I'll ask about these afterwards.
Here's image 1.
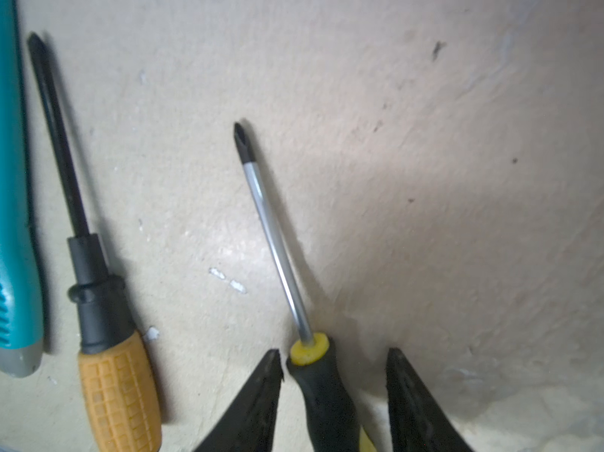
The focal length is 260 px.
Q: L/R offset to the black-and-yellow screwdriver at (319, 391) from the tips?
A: left 0.004 meters
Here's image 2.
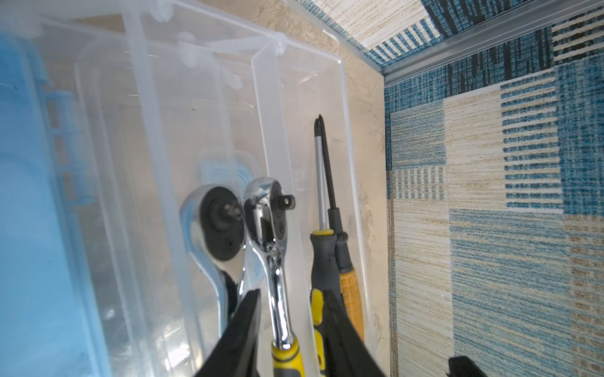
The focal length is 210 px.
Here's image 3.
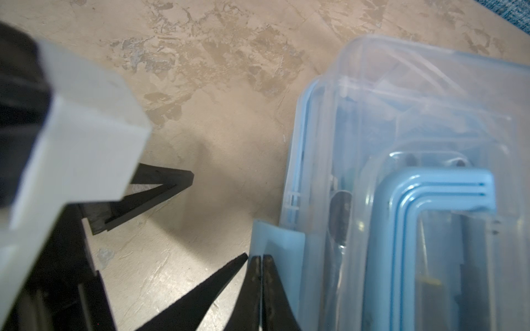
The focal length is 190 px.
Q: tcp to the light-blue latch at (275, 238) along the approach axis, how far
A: 0.014 meters
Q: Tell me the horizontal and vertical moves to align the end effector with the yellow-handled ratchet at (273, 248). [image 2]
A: left 0.007 meters and up 0.014 meters
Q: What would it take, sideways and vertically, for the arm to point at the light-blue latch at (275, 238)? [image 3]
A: right 0.009 meters and up 0.005 meters
